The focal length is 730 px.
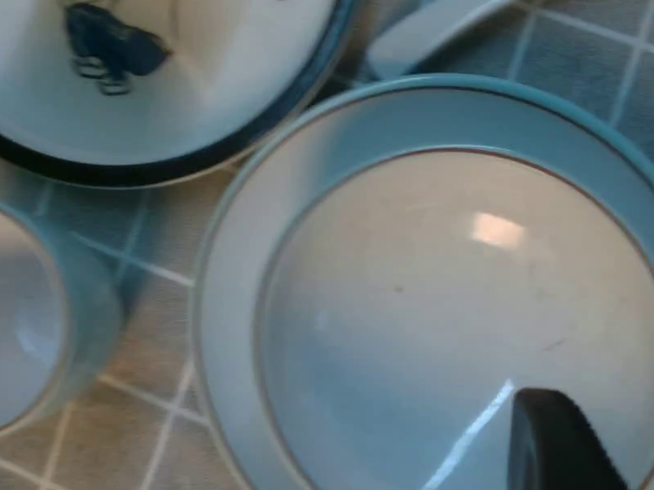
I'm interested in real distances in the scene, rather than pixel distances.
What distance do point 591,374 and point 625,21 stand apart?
12.7cm

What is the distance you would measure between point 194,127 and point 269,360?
8.9cm

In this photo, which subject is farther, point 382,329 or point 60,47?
point 60,47

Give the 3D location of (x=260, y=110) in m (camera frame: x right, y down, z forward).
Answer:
(-0.024, -0.048, 0.264)

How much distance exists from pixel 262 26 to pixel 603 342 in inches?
6.56

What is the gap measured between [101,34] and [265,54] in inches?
2.58

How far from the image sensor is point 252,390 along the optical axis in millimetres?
259

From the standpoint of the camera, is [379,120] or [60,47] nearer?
[379,120]

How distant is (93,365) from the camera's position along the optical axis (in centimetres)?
26.8

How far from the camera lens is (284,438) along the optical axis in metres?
0.258

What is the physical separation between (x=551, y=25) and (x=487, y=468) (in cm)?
16.1

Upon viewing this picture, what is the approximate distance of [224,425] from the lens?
262 millimetres

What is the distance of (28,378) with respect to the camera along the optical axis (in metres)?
0.288

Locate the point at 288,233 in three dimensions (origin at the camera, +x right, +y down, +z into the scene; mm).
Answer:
(-14, -4, 262)

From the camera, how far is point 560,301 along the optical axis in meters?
0.250

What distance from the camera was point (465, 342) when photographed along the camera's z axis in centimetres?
25.9

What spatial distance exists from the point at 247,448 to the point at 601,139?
16.2 centimetres

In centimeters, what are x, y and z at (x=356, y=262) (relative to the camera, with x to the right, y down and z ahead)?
(1.1, 0.6, 26.4)

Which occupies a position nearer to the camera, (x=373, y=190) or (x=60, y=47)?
(x=373, y=190)

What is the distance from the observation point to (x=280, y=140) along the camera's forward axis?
0.260 metres

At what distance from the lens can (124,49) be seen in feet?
0.935
